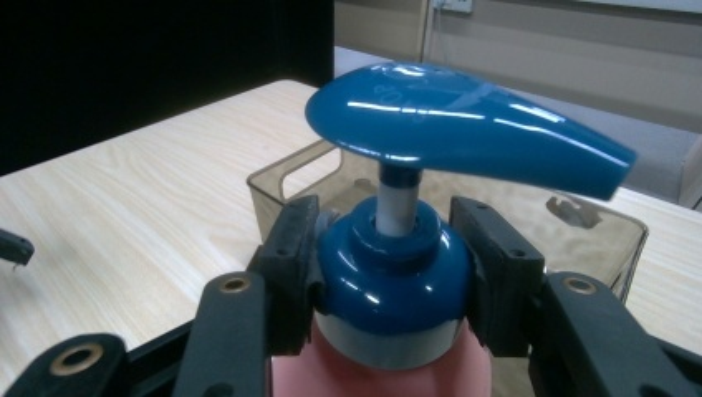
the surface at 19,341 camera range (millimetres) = 263
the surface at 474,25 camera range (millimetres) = 1439
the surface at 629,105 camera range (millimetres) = 1229
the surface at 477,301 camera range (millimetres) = 80
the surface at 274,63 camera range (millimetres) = 1487
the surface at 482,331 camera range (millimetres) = 78
